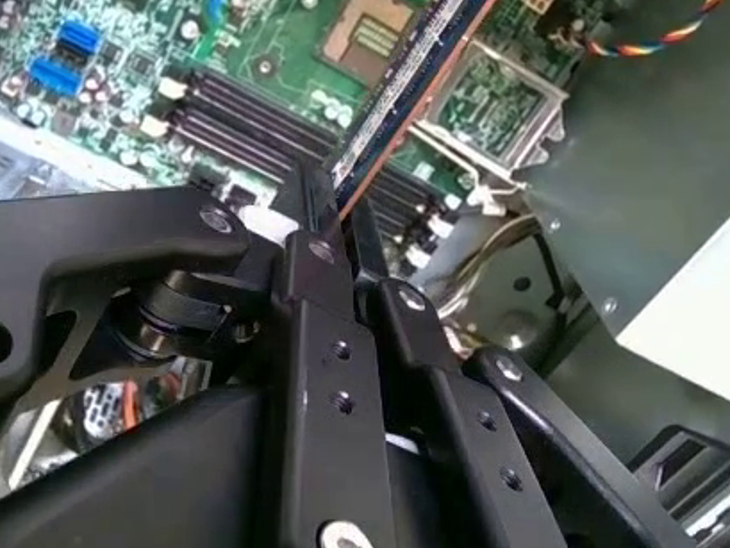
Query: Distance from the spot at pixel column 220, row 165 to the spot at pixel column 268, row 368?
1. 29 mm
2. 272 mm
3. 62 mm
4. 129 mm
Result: 2
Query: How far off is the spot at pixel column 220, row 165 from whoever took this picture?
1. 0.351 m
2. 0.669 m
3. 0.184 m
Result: 1
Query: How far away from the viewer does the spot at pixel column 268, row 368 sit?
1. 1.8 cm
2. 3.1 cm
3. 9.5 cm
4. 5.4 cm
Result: 3
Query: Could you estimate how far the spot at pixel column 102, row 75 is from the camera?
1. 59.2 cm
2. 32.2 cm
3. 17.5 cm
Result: 2
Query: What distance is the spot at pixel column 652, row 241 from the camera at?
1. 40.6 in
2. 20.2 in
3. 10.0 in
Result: 3
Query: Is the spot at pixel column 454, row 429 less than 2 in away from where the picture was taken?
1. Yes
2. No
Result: 2
